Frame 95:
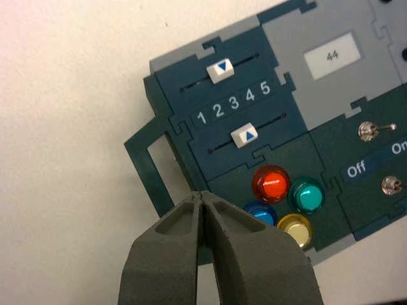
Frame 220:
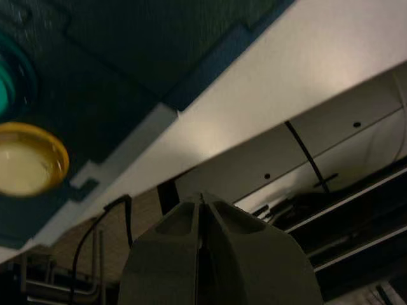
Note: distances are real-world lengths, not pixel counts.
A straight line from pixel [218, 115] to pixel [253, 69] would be 4.8 centimeters long.
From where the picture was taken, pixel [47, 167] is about 9.6 centimeters away.
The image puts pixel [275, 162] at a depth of 47.8 centimeters.
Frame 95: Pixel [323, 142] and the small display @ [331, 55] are 7.6 centimeters apart.
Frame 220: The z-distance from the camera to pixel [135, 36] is 8.3 centimeters.
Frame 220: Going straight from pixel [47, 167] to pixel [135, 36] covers 5.6 centimeters.
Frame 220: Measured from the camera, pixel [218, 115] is 23.8 centimeters away.
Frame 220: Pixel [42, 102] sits 8.8 centimeters from the camera.
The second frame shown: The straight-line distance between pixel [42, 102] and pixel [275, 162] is 42.9 centimeters.
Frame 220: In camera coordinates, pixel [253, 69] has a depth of 21.3 centimeters.
